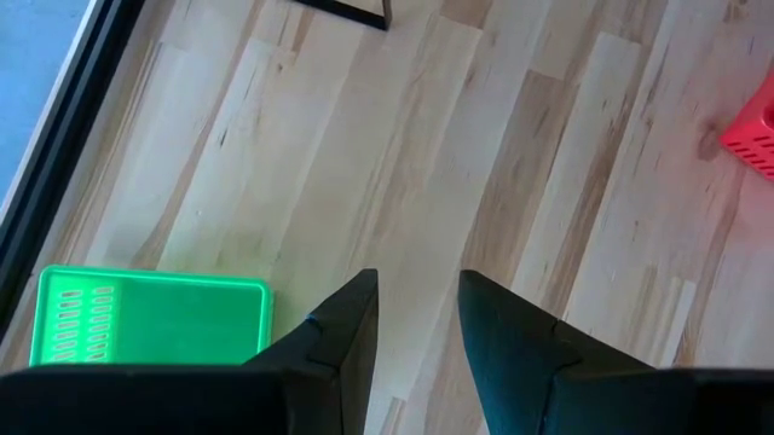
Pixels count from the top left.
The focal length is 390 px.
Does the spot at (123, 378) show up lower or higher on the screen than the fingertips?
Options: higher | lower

lower

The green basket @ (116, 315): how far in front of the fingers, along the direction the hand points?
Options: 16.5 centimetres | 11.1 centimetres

16.5 centimetres

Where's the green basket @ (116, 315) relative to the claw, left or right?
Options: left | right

left

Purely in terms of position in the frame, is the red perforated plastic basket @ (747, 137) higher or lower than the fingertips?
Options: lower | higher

higher

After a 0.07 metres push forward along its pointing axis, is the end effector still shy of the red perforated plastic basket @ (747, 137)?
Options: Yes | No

Yes

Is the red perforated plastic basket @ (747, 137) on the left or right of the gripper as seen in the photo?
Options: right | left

right

